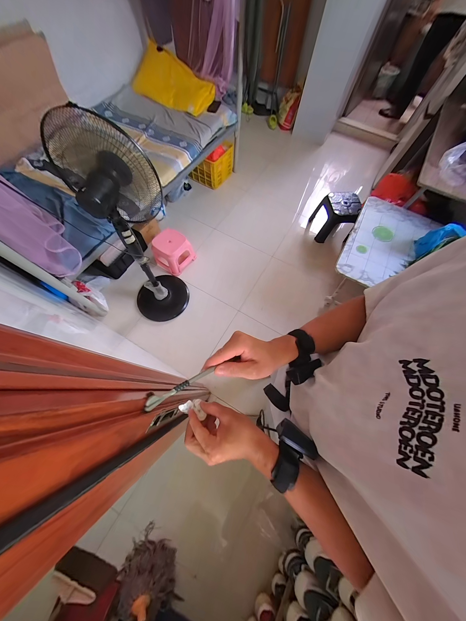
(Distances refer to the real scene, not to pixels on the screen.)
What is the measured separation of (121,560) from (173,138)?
2.61 m

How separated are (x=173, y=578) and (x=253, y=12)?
9.981 feet

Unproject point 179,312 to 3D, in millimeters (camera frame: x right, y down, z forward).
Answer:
(-423, 12, 1550)

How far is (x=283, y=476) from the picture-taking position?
30.5 centimetres

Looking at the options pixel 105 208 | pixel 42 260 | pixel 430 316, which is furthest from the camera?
pixel 42 260

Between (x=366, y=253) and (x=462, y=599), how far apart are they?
1.25 m

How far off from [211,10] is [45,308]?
76.79 inches

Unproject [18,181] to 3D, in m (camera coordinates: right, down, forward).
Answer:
(-1.285, -0.773, 1.176)

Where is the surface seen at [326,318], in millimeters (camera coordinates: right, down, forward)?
(188, 16, 393)

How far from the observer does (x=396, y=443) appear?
0.625 ft

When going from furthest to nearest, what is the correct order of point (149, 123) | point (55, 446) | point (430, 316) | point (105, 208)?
point (149, 123) > point (105, 208) > point (430, 316) > point (55, 446)

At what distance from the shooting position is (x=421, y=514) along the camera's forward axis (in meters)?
0.15

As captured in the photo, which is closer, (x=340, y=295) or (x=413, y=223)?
(x=413, y=223)

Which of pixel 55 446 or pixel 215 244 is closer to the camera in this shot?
pixel 55 446

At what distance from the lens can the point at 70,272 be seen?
41.73 inches

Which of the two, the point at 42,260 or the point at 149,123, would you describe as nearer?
the point at 42,260

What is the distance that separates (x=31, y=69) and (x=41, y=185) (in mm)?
559

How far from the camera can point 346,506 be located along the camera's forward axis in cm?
25.2

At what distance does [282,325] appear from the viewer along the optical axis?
154.4 centimetres

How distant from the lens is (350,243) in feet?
3.68

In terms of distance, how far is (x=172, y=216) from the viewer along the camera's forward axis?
1.85 meters

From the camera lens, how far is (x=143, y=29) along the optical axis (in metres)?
1.44

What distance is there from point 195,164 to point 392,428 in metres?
1.84
